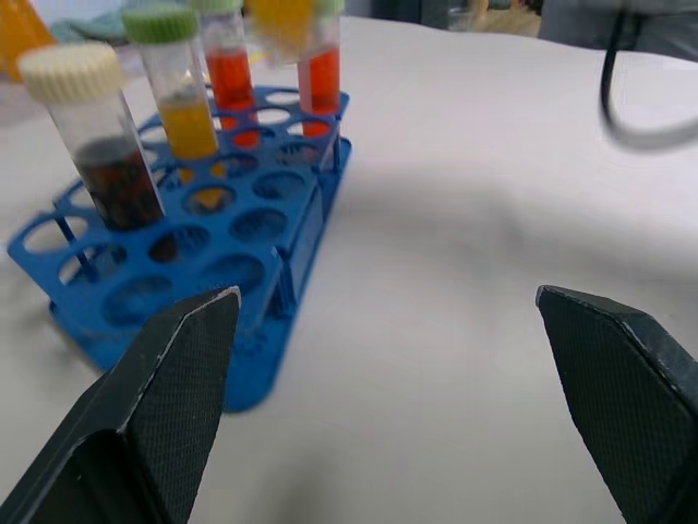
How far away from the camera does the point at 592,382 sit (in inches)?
3.17

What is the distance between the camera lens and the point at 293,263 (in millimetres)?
205

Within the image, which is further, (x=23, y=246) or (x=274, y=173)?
(x=274, y=173)

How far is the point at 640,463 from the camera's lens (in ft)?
0.219

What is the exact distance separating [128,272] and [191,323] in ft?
0.420

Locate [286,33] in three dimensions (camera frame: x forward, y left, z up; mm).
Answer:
(201, 31, 107)

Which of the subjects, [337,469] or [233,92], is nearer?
[337,469]

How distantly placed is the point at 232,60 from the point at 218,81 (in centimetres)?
1.7

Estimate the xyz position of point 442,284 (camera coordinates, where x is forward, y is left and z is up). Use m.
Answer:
(0.236, -0.049, -0.012)

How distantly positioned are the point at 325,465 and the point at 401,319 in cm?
8.2

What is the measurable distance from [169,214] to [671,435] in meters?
0.211

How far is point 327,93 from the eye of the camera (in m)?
0.295

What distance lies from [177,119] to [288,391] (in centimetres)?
16.4

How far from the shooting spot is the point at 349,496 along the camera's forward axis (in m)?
0.154

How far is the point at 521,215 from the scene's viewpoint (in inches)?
11.14

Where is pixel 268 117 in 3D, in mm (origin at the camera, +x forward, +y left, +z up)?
(327, 63, 110)

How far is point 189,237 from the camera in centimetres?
21.1

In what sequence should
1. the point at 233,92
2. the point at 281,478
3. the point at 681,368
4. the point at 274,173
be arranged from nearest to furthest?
1. the point at 681,368
2. the point at 281,478
3. the point at 274,173
4. the point at 233,92

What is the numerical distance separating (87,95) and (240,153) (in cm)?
10.5

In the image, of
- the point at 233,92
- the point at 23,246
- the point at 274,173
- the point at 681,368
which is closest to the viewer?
the point at 681,368

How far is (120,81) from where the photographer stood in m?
0.171

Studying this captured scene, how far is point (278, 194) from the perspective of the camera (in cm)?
23.8

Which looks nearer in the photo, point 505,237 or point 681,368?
point 681,368
